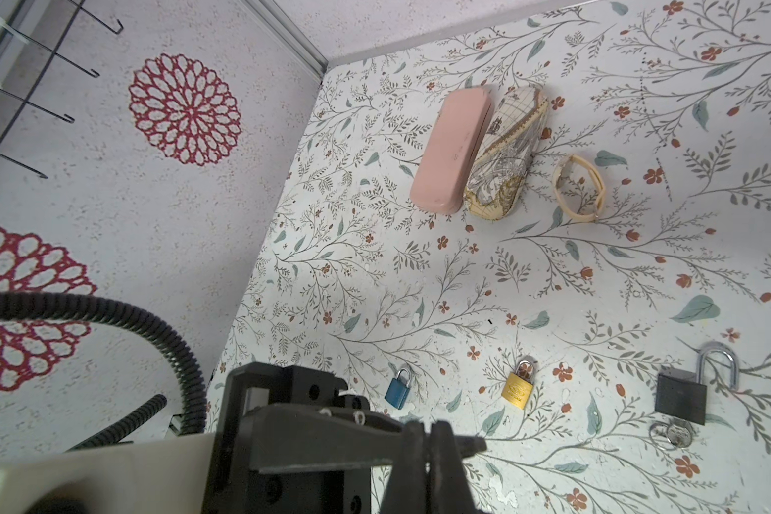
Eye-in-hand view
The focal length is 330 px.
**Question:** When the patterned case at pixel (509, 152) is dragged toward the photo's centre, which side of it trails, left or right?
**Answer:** right

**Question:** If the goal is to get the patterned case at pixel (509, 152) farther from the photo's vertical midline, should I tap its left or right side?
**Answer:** left

